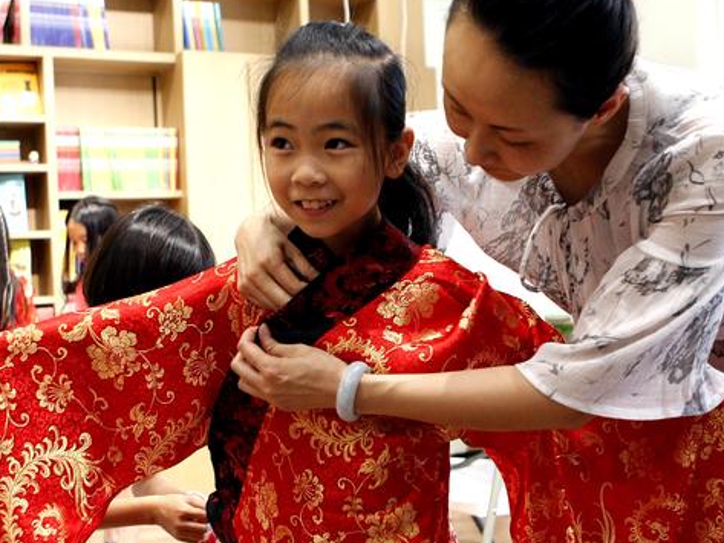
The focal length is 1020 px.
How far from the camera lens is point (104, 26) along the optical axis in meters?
4.66

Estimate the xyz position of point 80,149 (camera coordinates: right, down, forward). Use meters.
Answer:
(-1.25, -0.54, 4.58)

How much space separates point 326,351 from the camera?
1.09 m

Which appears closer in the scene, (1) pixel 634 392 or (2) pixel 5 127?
(1) pixel 634 392

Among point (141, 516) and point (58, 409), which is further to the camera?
point (141, 516)

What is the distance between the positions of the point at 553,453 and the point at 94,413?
539 mm

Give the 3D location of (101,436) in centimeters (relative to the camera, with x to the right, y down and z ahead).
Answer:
(-30, 19, 117)

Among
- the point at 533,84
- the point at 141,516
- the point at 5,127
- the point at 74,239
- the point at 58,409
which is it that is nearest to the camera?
the point at 533,84

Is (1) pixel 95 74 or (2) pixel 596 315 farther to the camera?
(1) pixel 95 74

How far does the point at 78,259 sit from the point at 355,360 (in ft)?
9.88

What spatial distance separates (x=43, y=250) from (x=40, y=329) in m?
3.56

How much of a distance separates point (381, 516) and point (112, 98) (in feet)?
13.6

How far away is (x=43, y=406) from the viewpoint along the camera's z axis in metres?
1.15

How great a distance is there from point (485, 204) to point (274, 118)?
0.36 metres

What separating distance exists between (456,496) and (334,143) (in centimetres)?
209

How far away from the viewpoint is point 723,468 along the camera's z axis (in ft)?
3.62

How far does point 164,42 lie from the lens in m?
4.87

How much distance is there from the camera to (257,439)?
114 cm

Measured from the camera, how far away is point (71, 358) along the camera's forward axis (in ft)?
3.81

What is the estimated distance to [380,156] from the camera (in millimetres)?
1083

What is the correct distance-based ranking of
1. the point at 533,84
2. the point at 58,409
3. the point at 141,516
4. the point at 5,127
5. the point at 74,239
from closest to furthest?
the point at 533,84 → the point at 58,409 → the point at 141,516 → the point at 74,239 → the point at 5,127

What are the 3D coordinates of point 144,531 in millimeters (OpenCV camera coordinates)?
(-915, 1095, 4234)

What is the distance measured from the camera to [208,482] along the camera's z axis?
4.67m
